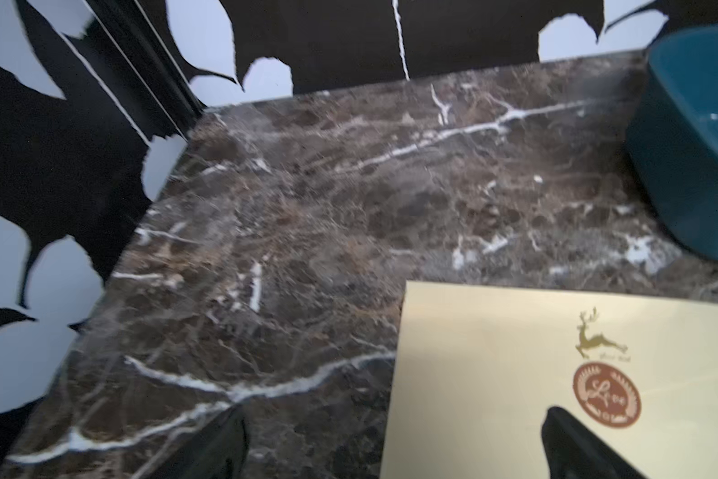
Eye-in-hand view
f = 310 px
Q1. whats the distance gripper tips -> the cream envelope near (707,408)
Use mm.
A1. The gap is 167 mm.

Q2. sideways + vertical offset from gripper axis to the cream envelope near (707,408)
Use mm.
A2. To line the gripper up with the cream envelope near (707,408) in its own frame, it should move 157 mm to the right and 44 mm down.

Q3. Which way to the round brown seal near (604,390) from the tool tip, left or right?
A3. Pretty sure it's right.

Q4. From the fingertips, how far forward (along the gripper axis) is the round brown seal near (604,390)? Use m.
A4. About 0.048 m, forward only.

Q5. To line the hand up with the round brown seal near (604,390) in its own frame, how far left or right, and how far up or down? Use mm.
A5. Move the gripper 113 mm to the right and 46 mm down.

